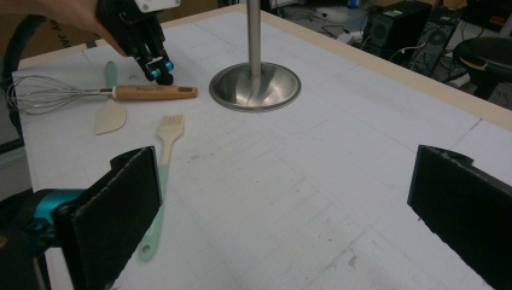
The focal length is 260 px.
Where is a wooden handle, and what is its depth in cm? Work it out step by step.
Location: (153, 92)
Edges: (112, 92), (197, 92)
Apparent span = 197 − 112 = 85 px
Actual span ≈ 12.3 cm
Depth = focal length × actual span / apparent span = 260 × 12.3 / 85 = 37.6 cm
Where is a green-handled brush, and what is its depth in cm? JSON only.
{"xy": [163, 157], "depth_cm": 30.9}
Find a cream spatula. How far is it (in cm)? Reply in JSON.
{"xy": [110, 119], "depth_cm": 36.9}
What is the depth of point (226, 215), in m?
0.26
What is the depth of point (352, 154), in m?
0.31
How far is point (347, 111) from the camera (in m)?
0.37
